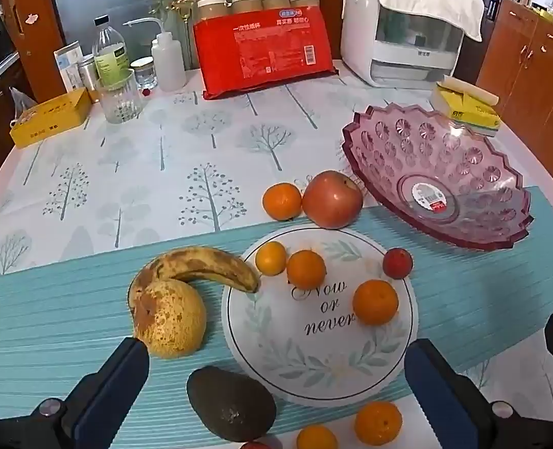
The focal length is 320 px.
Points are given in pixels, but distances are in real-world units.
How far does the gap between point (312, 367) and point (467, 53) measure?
10.834ft

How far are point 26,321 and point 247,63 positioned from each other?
54.6 cm

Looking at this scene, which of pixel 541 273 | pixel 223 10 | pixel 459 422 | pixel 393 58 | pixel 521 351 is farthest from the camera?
pixel 393 58

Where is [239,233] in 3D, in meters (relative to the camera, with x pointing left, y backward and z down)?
(0.042, -0.362, 0.011)

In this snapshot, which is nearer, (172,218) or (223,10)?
(172,218)

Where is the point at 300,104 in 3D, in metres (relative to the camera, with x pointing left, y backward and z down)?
(-0.045, -0.556, -0.224)

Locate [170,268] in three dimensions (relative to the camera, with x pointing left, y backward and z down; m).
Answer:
(0.106, -0.299, 0.042)

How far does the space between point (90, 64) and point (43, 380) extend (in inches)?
24.16

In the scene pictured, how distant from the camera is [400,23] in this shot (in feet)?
1.65

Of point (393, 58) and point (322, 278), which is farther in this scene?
point (393, 58)

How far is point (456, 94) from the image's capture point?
53.0 cm

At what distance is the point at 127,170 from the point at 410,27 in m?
0.60

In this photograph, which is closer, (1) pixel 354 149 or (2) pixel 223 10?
(1) pixel 354 149

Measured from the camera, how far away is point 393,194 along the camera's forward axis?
0.40 metres

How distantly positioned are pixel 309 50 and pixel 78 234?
54.0 centimetres

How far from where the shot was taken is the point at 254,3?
49.4cm

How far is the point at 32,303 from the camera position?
0.29m

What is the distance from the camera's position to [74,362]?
254 millimetres

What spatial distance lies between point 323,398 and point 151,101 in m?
0.61

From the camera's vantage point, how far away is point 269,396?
215mm

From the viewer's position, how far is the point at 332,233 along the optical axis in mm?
365

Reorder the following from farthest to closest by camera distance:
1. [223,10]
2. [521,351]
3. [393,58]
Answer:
[393,58], [223,10], [521,351]

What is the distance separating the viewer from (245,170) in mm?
432
